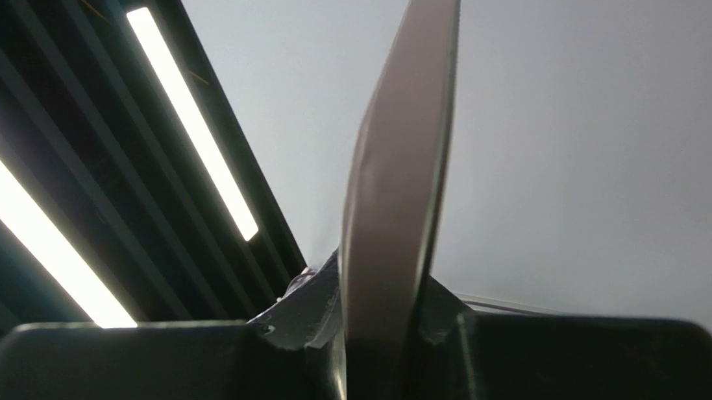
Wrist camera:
Check whether the distance from the camera to the surface at (270, 283) is below 3 m.
A) Yes
B) No
A) Yes
How much distance separates the camera from the surface at (61, 95)?
A) 4.85 m
B) 2.64 m
C) 1.44 m
C) 1.44 m
whats closer to the camera the surface at (54, 48) or the surface at (274, 236)
A) the surface at (274, 236)
B) the surface at (54, 48)
B) the surface at (54, 48)
More than 2 m between the camera and the surface at (246, 108)?
A) Yes
B) No
B) No
depth from camera for the surface at (581, 231)
A) 0.97 m
B) 0.53 m
C) 1.76 m
B) 0.53 m
Please tell me the depth of the surface at (389, 369) as seen from the camera.
A) 0.07 m
B) 0.12 m
A) 0.07 m
Measure the straight-line distance from the surface at (274, 236) to the surface at (581, 231).
A) 1.71 m
B) 3.03 m
C) 5.38 m
D) 9.55 m
A) 1.71 m
